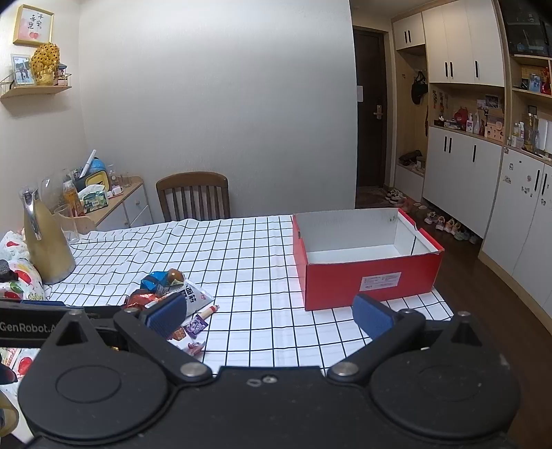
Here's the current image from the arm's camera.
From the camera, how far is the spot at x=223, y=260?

62.2 cm from the camera.

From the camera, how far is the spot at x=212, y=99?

120.2 cm from the camera.

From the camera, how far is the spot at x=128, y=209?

113.4 cm from the camera.

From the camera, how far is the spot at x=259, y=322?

44.2 cm from the camera.

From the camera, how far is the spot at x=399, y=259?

40.4 cm from the camera.

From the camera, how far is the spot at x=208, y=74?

113.7 cm from the camera.

